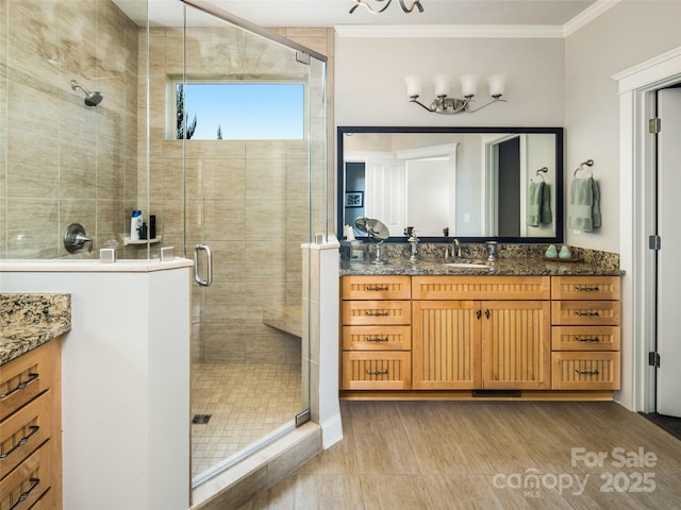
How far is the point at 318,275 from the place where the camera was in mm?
2447

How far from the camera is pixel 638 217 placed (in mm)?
2889

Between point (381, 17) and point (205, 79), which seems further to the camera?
point (381, 17)

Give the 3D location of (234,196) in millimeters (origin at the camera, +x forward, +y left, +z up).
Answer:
(2145, 481, 268)

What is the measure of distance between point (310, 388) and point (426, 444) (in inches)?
26.8

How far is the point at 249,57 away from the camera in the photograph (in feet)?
7.10

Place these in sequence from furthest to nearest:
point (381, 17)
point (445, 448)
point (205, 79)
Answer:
point (381, 17), point (445, 448), point (205, 79)

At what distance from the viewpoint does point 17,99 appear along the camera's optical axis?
2.12 metres

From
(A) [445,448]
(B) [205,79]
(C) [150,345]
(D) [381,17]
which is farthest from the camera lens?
(D) [381,17]

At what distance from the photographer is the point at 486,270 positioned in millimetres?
3023

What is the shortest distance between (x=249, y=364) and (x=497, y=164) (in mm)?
2466

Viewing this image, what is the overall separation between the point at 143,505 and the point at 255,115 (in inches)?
63.8

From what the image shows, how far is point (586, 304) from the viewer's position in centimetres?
302

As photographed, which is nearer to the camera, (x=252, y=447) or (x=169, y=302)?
(x=169, y=302)

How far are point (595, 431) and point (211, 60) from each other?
2.76 meters

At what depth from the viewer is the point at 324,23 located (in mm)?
3484

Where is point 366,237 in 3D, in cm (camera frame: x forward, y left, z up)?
(362, -20, 13)

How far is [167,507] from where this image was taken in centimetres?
163

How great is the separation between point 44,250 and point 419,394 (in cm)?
228

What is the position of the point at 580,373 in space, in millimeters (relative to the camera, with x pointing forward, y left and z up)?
(3014, -1532, -758)

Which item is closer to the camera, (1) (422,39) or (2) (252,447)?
(2) (252,447)

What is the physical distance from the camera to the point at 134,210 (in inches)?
69.7

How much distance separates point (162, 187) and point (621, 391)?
117 inches
